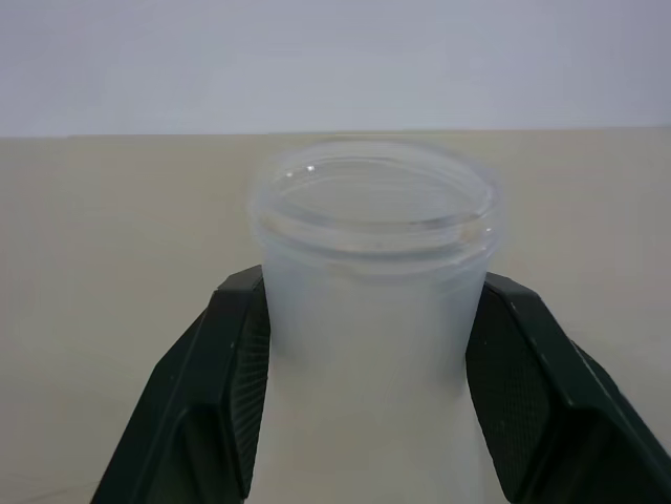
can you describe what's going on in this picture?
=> a gripper with two dark jaws is holding a see-through, cup-like container with a rounded rim. behind it is a plain beige surface, with a pale bluish-grey area along the top. nothing else is really in view.
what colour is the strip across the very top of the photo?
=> it's a pale bluish grey.
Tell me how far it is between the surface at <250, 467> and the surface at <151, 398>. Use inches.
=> 0.8 inches
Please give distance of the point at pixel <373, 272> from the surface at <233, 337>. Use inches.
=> 0.9 inches
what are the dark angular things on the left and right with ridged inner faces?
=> those are the jaws of the gripper.
